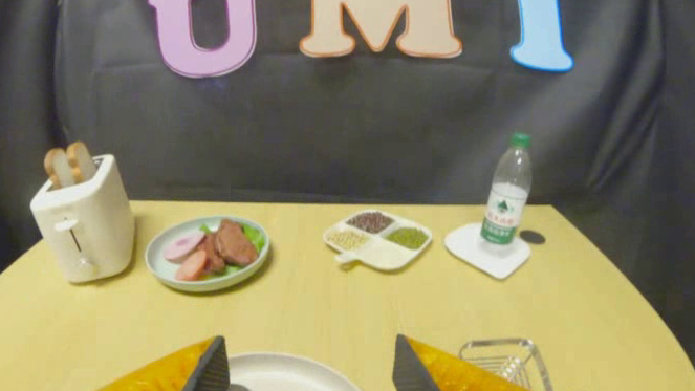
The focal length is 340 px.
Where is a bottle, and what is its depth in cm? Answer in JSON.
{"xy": [512, 178], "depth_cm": 45.9}
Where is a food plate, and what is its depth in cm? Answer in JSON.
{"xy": [377, 252], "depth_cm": 55.1}
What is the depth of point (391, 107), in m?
0.702
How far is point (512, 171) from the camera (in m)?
0.458
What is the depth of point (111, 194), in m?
0.504
